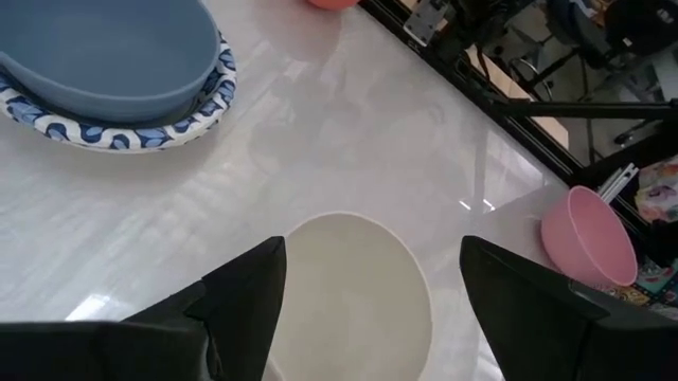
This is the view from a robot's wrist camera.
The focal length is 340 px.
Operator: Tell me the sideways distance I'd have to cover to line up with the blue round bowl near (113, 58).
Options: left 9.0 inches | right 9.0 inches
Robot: left 9.0 inches
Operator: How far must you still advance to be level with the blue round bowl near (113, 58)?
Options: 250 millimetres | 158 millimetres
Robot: 250 millimetres
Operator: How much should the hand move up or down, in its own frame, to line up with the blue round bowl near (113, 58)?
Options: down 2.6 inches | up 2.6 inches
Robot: up 2.6 inches
